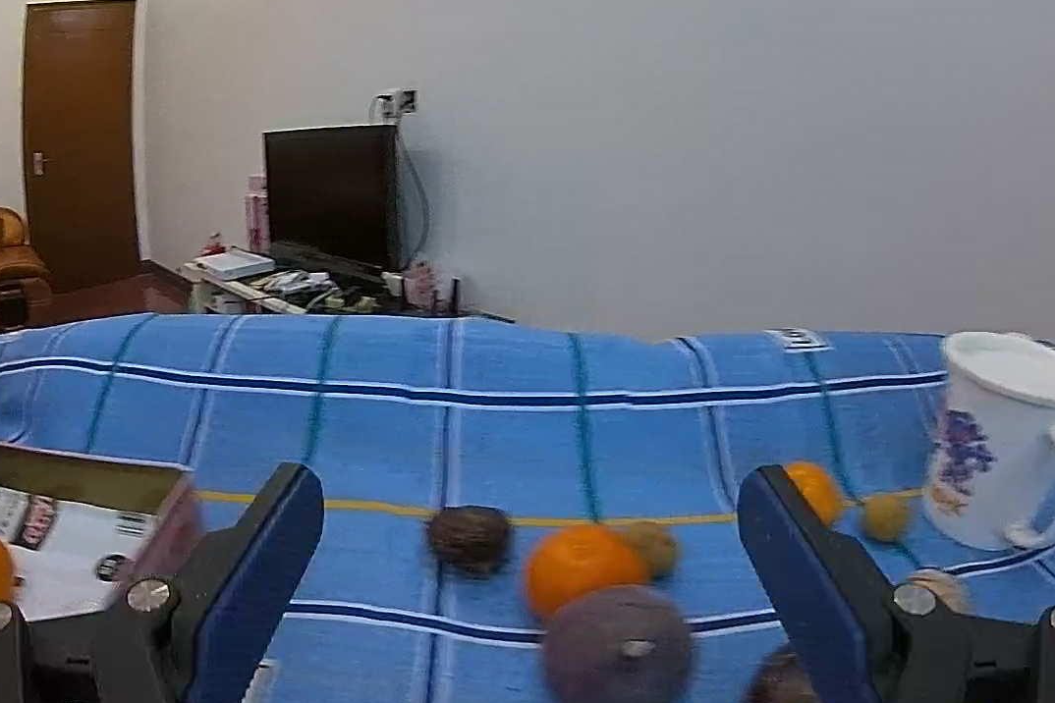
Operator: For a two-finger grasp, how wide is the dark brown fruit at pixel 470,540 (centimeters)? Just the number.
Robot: 3.7
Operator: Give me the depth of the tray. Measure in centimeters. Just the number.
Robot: 23.2
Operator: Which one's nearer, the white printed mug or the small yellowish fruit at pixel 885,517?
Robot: white printed mug
